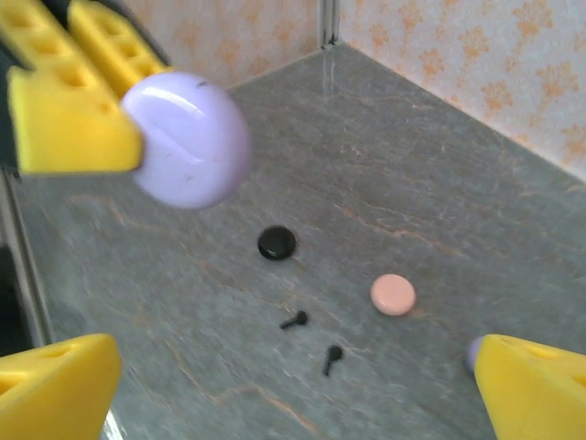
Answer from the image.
width of the round lilac case at column 196, row 135 = 0.036 meters
sensor-to-round lilac case at column 196, row 135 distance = 0.120 meters
